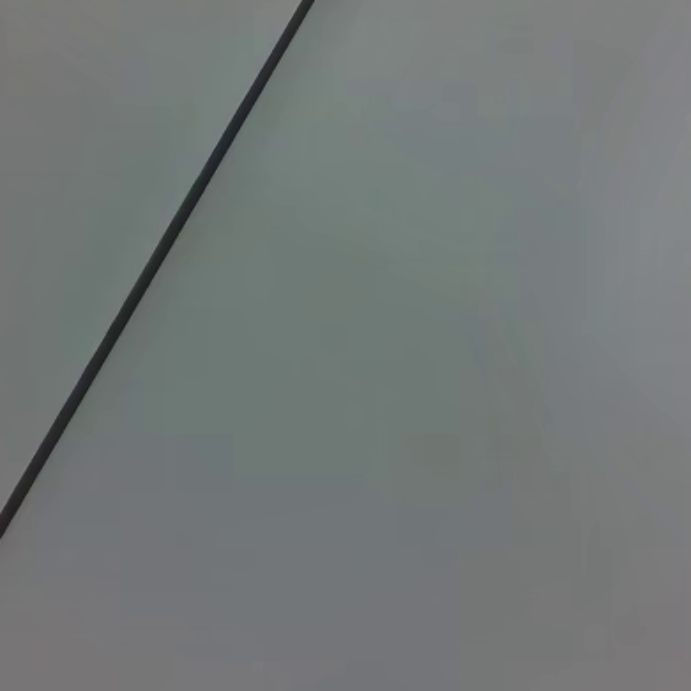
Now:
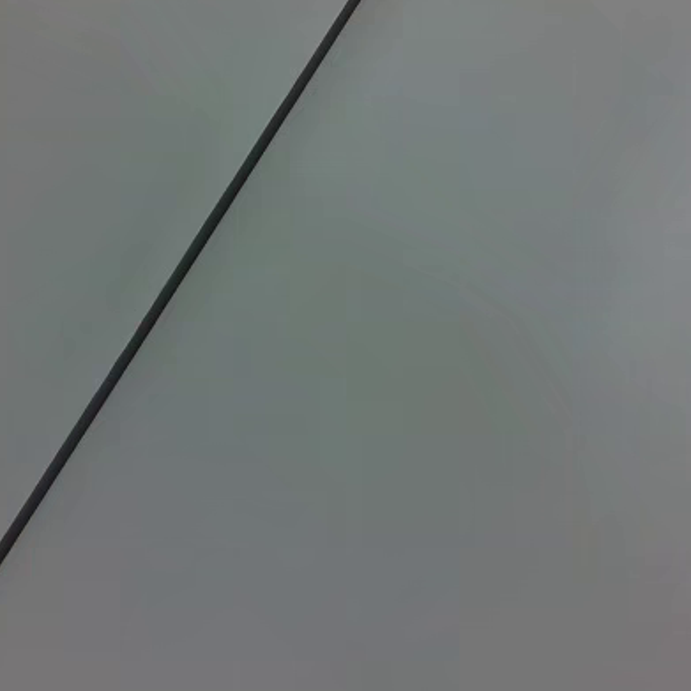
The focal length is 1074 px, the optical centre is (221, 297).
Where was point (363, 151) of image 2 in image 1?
[326, 146]
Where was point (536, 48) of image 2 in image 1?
[495, 37]
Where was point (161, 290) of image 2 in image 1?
[128, 295]
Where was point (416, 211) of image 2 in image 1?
[382, 204]
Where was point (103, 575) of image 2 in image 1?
[81, 588]
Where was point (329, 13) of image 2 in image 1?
[286, 10]
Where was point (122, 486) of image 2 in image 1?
[97, 496]
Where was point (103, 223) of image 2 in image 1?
[66, 229]
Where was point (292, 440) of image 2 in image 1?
[268, 441]
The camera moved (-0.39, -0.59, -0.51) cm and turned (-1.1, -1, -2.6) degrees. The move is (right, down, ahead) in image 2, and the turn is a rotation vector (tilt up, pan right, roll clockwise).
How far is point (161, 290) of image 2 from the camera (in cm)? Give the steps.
Same point in image 1: (128, 295)
Lens distortion: small
Corrected for the turn = (128, 295) rotated by (1.1, 1, 2.6) degrees = (147, 271)
Disparity in y = 271 - 290 = -19 px
Pixels from centre = 271 - 297 = -26 px
Depth = (focal length × move down - pixels from centre × move ahead) / disparity = (1074 × (-0.59) - (-26) × (-0.51)) / (-19) = (-633.66 - 13.26) / (-19) = -646.92 / (-19) = 34.0 cm
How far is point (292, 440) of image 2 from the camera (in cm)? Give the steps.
Same point in image 1: (268, 441)
Lens distortion: small
Corrected for the turn = (268, 441) rotated by (1.1, 1, 2.6) degrees = (281, 423)
Disparity in y = 423 - 440 = -17 px
Pixels from centre = 423 - 297 = 126 px
Depth = (focal length × move down - pixels from centre × move ahead) / disparity = (1074 × (-0.59) - 126 × (-0.51)) / (-17) = (-633.66 - (-64.26)) / (-17) = -569.4 / (-17) = 33.5 cm
